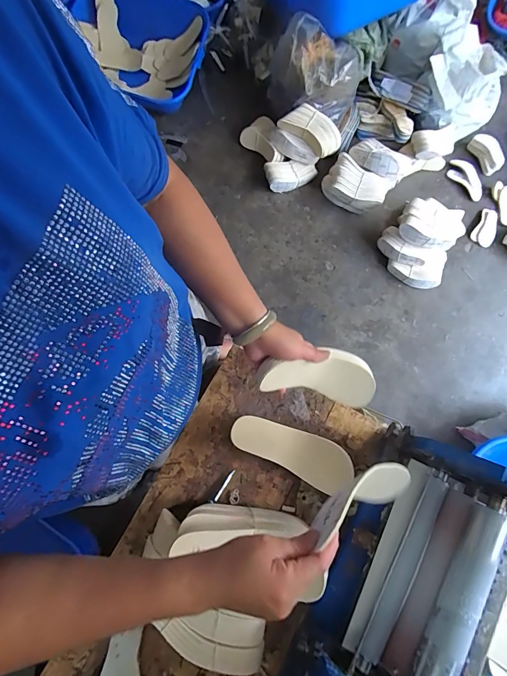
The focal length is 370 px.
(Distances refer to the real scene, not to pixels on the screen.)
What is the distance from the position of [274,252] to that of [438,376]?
2.723 feet

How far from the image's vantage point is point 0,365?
20.5cm

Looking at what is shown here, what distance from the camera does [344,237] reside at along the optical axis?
63.38 inches

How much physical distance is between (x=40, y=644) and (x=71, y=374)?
0.249 m

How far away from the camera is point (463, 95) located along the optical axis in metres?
1.403

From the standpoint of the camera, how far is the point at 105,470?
304 millimetres

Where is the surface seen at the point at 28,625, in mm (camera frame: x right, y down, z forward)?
(-186, 237, 304)

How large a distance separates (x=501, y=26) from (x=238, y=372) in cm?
210.5

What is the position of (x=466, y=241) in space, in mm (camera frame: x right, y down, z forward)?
(944, -428, 1631)

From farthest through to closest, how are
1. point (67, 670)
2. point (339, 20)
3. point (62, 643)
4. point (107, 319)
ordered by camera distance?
point (339, 20) → point (67, 670) → point (62, 643) → point (107, 319)

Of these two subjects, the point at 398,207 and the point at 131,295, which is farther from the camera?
the point at 398,207

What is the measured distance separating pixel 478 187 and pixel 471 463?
1.624m

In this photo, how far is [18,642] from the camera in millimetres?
301

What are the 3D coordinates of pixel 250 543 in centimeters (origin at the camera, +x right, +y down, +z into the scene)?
(-0.3, 19.1, 34.3)

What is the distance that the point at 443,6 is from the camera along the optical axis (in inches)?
59.03

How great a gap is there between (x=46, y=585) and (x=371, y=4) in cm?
186.5

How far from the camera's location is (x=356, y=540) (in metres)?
0.608

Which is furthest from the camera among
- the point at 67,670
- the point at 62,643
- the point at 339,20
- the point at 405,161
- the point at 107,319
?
the point at 405,161

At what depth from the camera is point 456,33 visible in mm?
1424

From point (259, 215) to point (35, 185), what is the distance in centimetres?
148.6

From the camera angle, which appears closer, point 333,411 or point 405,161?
point 333,411

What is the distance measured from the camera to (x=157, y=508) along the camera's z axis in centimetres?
66.8

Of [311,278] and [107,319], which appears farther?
[311,278]
